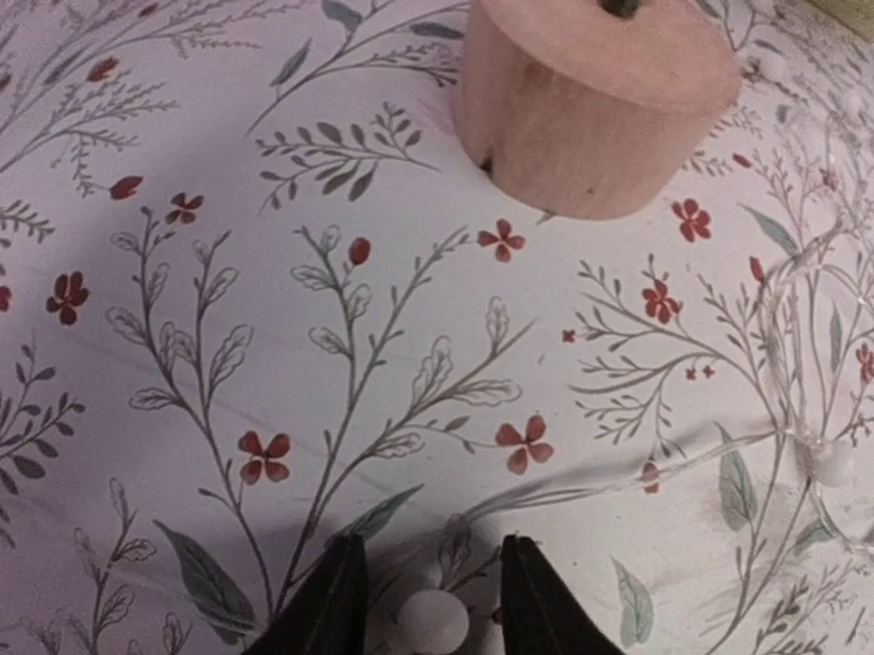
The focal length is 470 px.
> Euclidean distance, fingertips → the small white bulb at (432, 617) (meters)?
About 0.014 m
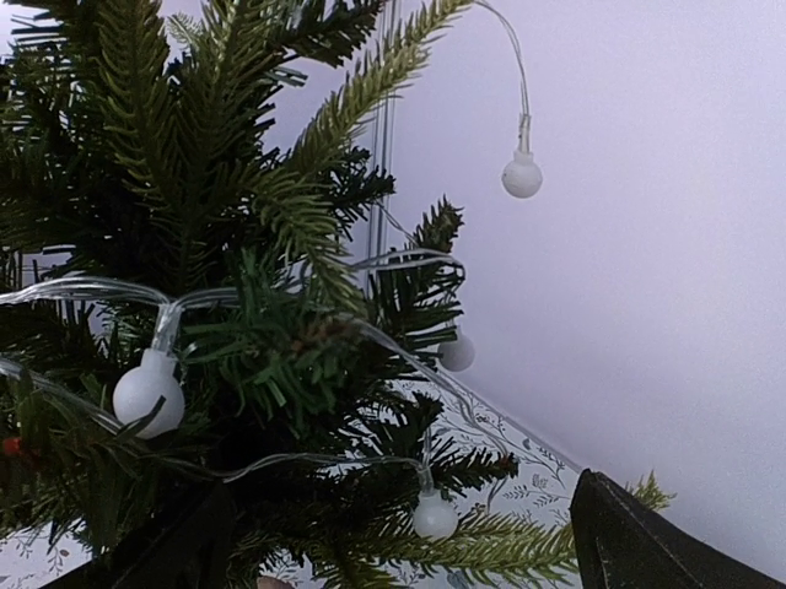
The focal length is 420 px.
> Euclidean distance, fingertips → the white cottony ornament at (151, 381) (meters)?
About 0.064 m
